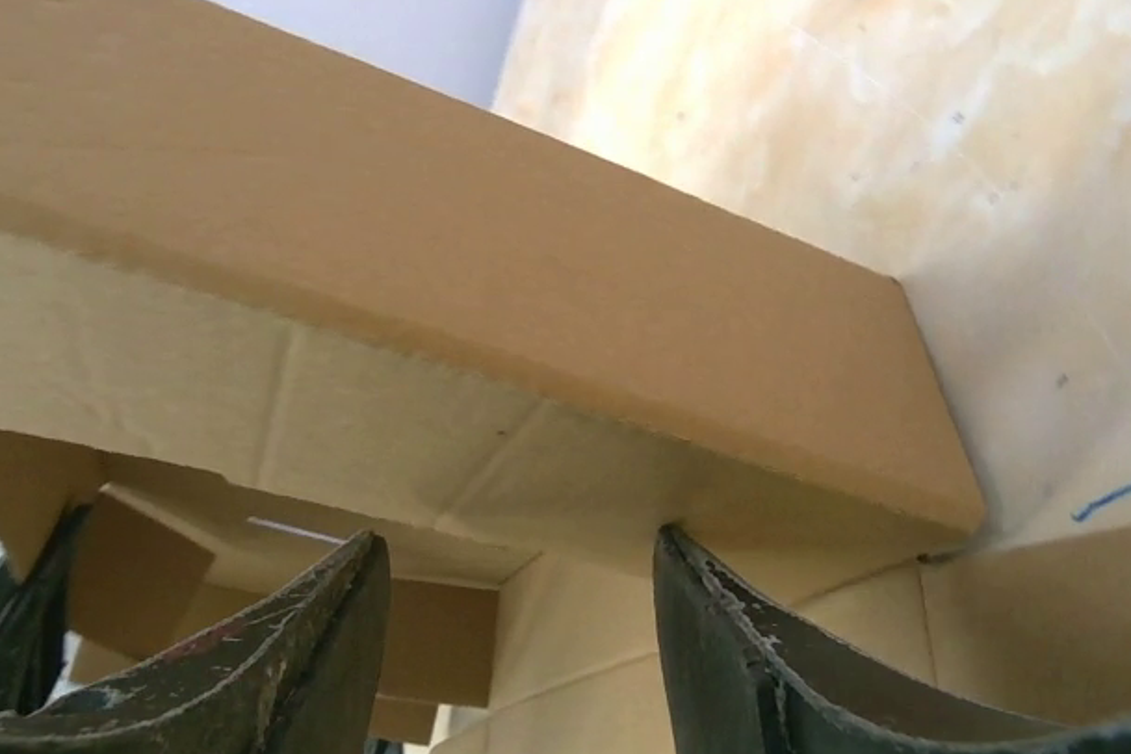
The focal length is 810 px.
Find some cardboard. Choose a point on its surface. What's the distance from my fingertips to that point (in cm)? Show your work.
Where the fingertips would meet: at (521, 545), depth ≈ 14.9 cm
Cardboard: at (266, 275), depth ≈ 10.4 cm
Forward = object depth - fingertip depth = 10.4 - 14.9 = -4.5 cm
Right of the fingertips ≈ -3.2 cm
Down from the fingertips ≈ -4.1 cm
Straight-line distance = sqrt(forward^2 + right^2 + down^2) = sqrt((-4.5)^2 + (-3.2)^2 + (-4.1)^2) = 6.9 cm
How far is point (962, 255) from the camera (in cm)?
15.5
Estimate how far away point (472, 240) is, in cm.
12.4
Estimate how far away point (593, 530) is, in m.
0.15
